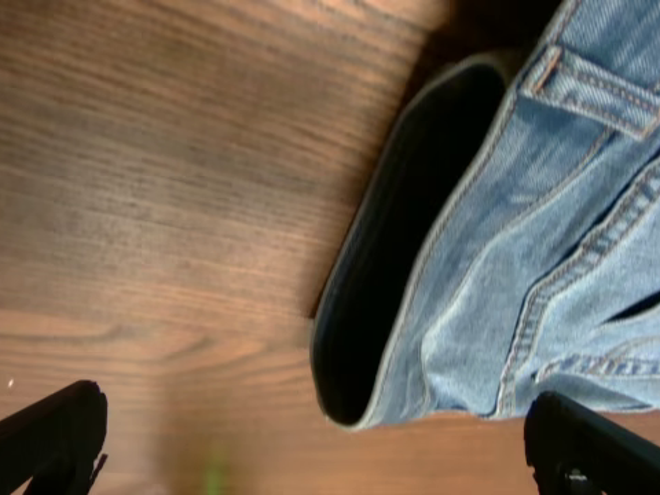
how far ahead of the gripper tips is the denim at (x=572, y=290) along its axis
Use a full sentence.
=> Only counting the approach direction, the denim at (x=572, y=290) is forward of the fingertip plane by 7.6 cm.
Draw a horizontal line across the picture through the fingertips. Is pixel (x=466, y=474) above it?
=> No.
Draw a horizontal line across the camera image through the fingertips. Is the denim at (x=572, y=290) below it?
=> No.
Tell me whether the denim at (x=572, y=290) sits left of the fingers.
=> no
